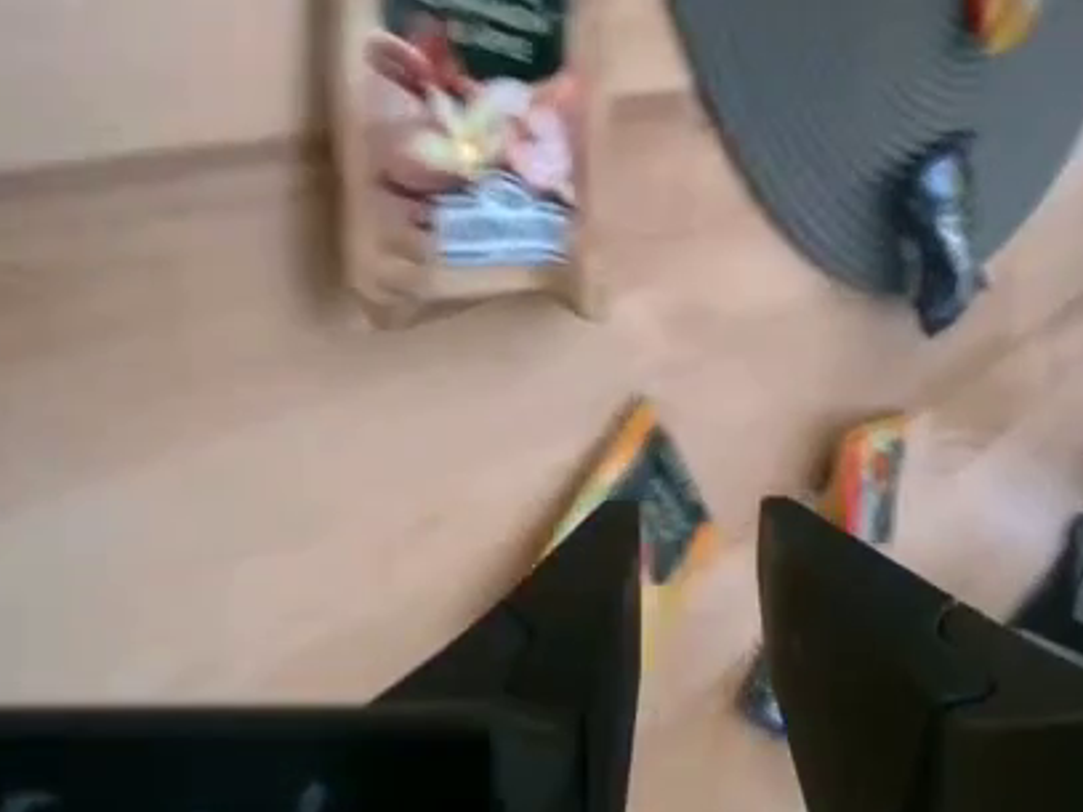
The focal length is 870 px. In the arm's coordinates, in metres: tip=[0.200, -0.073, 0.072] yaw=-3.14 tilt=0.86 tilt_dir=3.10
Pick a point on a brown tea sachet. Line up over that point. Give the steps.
Brown tea sachet: pixel (466, 94)
Going straight down, the gripper lands at: (350, 389)
Error right in the picture ≈ 0.027 m
Error up in the picture ≈ 0.050 m
Picture right, in the arm's axes = (cos(yaw), sin(yaw)) = (cos(-3.14), sin(-3.14)) = (-1.000, -0.002)
Picture up, in the arm's axes = (-sin(yaw), cos(yaw)) = (0.002, -1.000)
Move = error right × picture right + error up × picture up = 0.027 × (-1.000, -0.002) + 0.050 × (0.002, -1.000) = (-0.027, -0.050) m
Goal = tip + move = (0.200, -0.073) + (-0.027, -0.050) = (0.173, -0.123) m
Distance to move = √((-0.027)² + (-0.050)²) = 0.057 m
Lined up to begin with (within 0.02 m)? 0.057 ≥ 0.02, so no
